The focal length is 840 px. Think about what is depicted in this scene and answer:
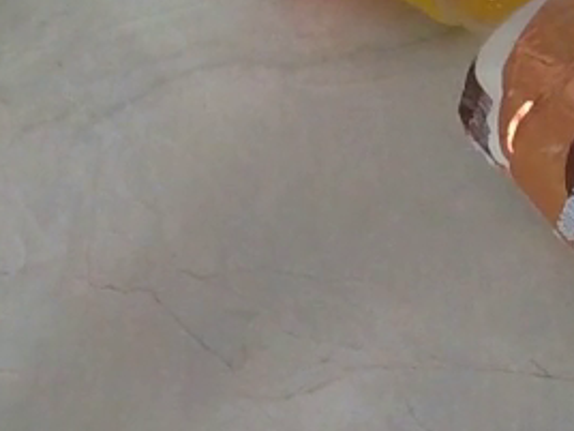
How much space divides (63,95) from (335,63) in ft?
0.533

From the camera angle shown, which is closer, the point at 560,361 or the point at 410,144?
the point at 560,361

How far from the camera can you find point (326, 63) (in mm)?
373

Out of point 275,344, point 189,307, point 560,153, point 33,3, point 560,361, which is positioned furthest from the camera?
point 33,3

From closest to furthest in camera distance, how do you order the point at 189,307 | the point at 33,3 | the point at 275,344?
the point at 275,344
the point at 189,307
the point at 33,3

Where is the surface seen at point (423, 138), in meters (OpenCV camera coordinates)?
(0.052, -0.029, 0.330)

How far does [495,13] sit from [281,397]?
0.159m

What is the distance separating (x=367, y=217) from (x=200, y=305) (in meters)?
0.075

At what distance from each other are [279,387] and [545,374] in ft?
0.302

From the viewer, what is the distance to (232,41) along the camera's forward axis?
1.343 ft

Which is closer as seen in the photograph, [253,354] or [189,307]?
[253,354]

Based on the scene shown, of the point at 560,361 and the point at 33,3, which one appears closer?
the point at 560,361

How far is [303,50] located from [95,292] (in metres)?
0.142

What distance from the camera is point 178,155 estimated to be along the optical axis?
387 millimetres

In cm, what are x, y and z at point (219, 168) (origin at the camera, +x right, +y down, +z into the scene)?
(-3.0, -2.0, 37.1)

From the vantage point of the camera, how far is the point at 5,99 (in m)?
0.475

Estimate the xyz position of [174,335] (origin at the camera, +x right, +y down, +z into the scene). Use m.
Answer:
(-0.046, 0.049, 0.335)

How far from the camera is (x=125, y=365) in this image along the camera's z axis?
33.8 centimetres

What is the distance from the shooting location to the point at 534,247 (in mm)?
286

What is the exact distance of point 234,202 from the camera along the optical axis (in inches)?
14.05

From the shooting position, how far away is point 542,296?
27.6 centimetres

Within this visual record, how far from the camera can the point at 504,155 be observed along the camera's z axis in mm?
258

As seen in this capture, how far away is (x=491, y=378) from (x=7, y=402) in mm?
209
